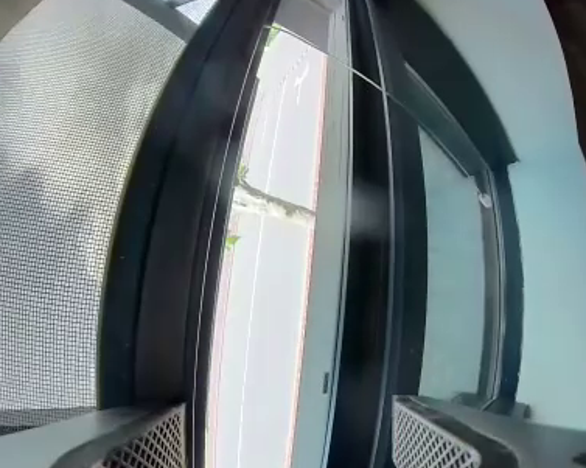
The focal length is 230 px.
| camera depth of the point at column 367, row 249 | 159 mm |
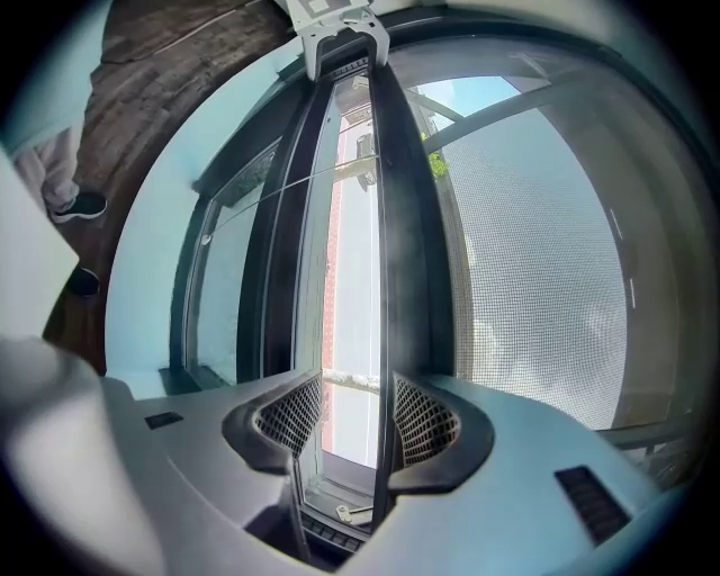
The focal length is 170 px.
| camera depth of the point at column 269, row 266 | 156 mm |
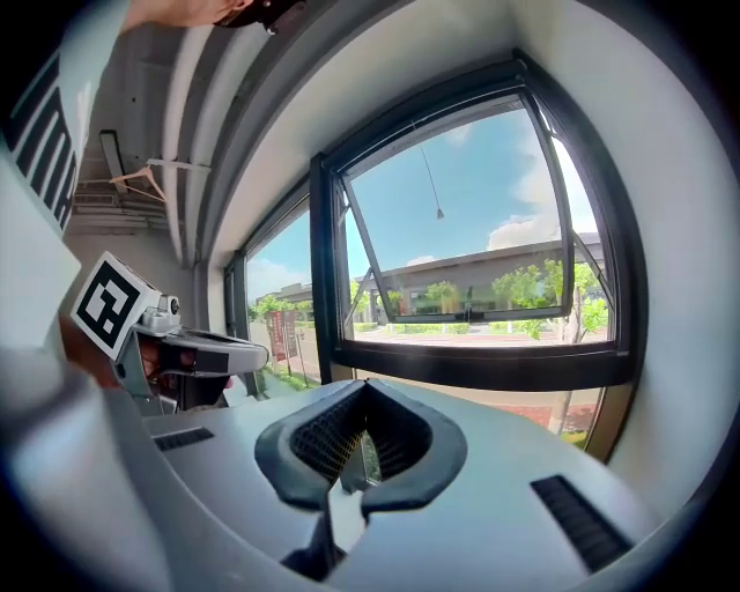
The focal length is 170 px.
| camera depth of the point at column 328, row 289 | 645 mm |
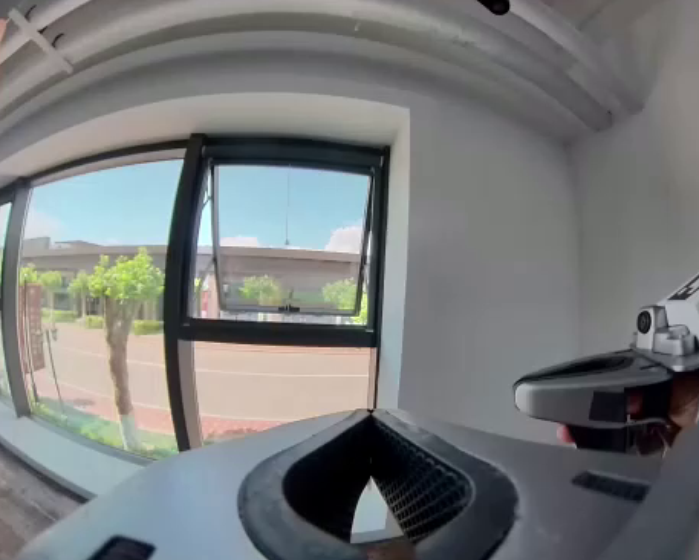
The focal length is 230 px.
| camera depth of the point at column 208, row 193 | 1033 mm |
